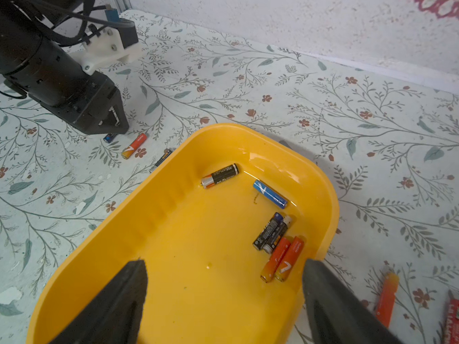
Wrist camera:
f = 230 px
How long is a straight line from the fingertips to the loose orange battery near (386, 293)? No need to be exact. Answer: roughly 20 centimeters
Still short of the black-and-orange battery near (219, 175) after the jaws advance 40 centimeters straight ahead? Answer: no
Distance between end-effector fingertips and the blue battery near (270, 194)? No need to be exact. Answer: roughly 18 centimeters
Where do I need to move, side to side and up and down, to be pointing at the red battery near (458, 323)? No need to be exact. Answer: right 19 centimeters, then down 12 centimeters
Report the depth value at the red battery near (458, 323). No need to be exact. Answer: roughly 19 centimeters
